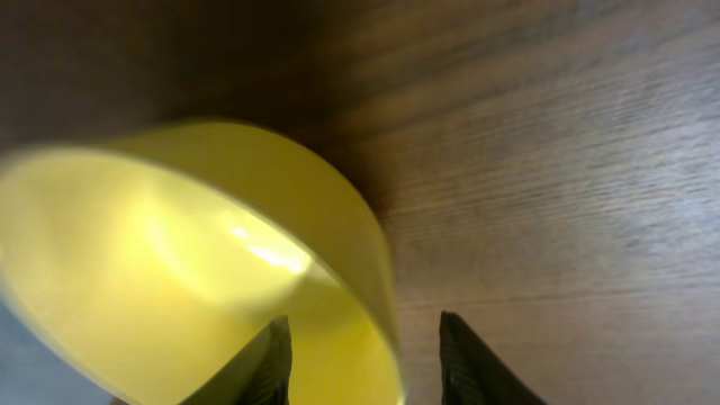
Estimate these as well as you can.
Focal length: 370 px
<question>How far into the scene is the yellow bowl at pixel x=188, y=231, counting from the camera?</question>
<answer>140mm</answer>
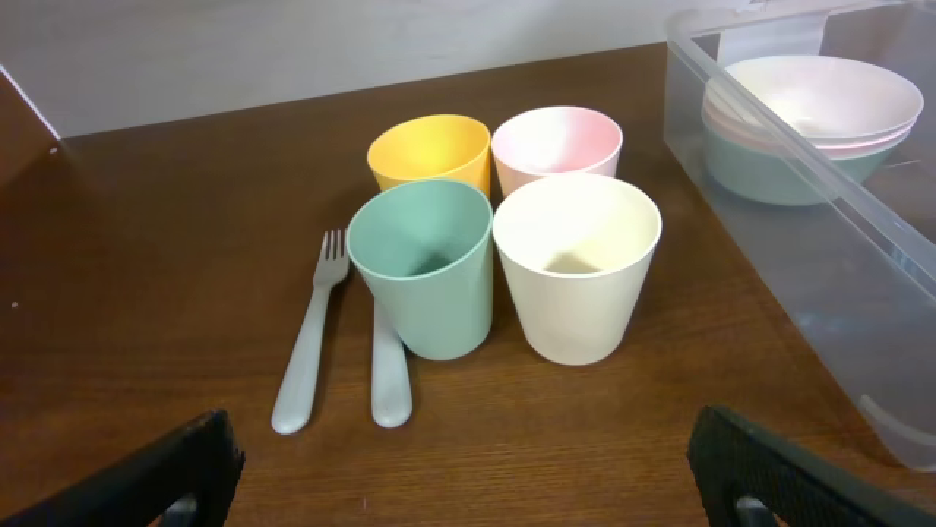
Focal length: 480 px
<question>How far into the scene is the white fork at pixel x=297, y=388, counting from the camera?</question>
<answer>272mm</answer>
